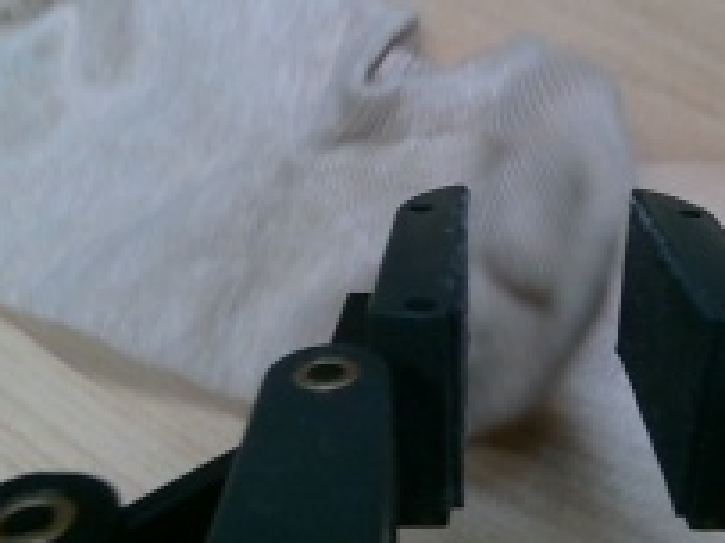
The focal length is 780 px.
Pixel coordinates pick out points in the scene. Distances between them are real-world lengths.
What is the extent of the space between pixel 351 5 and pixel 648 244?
95 millimetres

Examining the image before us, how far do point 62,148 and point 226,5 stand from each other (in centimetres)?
4.2

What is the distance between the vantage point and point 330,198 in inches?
5.16

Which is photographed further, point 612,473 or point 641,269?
point 612,473

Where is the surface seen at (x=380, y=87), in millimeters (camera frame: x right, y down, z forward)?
(4, -34, 143)

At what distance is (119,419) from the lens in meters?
0.131

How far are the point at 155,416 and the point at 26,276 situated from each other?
36 mm

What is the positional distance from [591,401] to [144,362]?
0.239ft

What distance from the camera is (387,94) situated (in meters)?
0.141

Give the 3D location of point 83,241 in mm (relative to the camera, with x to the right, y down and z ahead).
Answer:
(-48, -6, 145)

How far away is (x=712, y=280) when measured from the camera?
7.4cm

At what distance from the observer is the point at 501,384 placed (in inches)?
4.50

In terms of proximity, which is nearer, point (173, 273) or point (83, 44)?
point (173, 273)

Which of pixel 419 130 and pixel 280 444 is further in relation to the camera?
pixel 419 130

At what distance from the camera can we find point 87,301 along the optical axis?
0.141 meters

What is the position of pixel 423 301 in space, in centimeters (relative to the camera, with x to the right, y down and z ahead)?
(0.6, 0.3, 7.6)

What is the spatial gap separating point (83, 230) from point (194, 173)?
0.073 ft

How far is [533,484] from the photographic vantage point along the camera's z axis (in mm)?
118

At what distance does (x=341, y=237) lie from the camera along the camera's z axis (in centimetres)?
12.6

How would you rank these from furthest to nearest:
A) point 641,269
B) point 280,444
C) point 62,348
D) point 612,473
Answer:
point 62,348 > point 612,473 > point 641,269 > point 280,444

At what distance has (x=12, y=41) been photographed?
0.166 metres

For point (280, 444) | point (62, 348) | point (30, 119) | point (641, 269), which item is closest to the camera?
point (280, 444)

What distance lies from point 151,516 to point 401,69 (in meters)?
0.104
